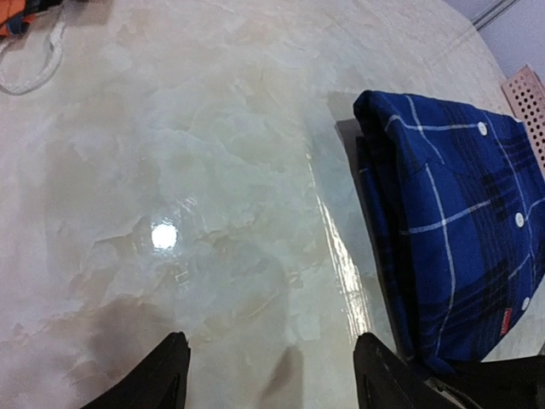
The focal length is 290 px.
[request] For the white button near <519, 217> to come late in a sideways sweep across the picture, which side should the sweep start on, left or right?
Options: left | right
[reply] left
[request] Pushing the plaid cloth near <453, 182> leftward: does that bring it nearer the image centre?
Options: no | yes
[reply] yes
